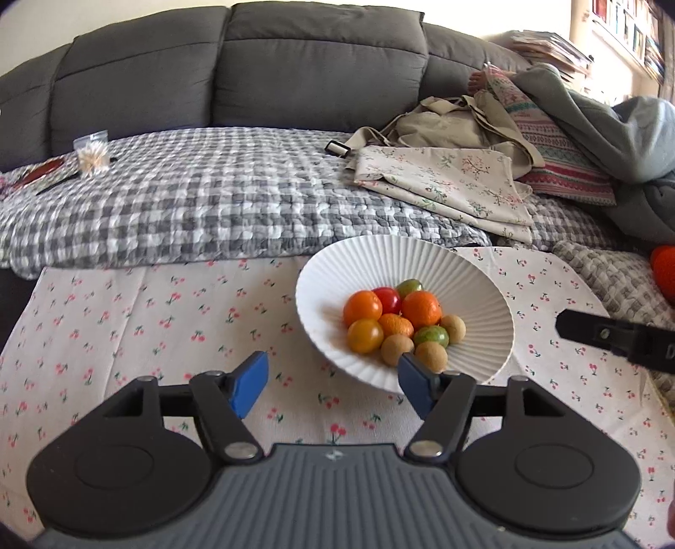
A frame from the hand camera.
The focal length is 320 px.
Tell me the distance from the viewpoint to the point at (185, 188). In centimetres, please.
It's roughly 38 centimetres from the lens.
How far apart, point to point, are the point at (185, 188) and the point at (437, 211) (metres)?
roughly 0.36 metres
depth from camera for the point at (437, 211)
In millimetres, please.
436 millimetres.
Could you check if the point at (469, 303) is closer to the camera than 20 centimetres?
no
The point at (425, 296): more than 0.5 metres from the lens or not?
no
